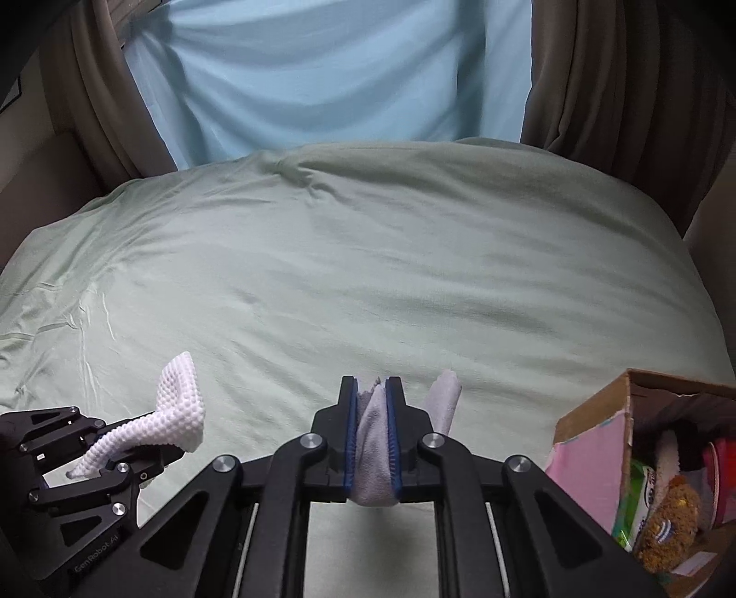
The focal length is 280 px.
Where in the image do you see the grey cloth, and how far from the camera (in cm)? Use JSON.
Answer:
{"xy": [374, 442], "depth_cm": 9.5}

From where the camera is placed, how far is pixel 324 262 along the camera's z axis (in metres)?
0.32

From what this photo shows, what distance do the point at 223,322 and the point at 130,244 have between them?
0.40 metres

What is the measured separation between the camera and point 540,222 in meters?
0.32

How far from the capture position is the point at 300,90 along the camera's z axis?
0.59 m

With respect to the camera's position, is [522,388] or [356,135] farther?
[356,135]

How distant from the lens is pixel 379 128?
0.67 metres

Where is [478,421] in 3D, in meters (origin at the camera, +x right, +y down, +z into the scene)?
(0.086, 0.083, 0.198)

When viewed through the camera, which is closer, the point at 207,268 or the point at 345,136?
the point at 207,268

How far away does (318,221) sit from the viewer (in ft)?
1.20

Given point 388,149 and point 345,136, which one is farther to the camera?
point 345,136

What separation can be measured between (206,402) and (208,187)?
1.582 feet

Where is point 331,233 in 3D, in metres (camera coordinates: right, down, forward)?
(-0.046, -0.103, 0.346)

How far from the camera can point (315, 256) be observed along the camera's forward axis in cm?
32.4

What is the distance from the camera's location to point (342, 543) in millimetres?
155

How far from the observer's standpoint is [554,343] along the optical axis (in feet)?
0.74

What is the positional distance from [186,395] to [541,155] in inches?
22.42

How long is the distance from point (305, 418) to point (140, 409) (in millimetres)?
199

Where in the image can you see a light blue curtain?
(331, 69)
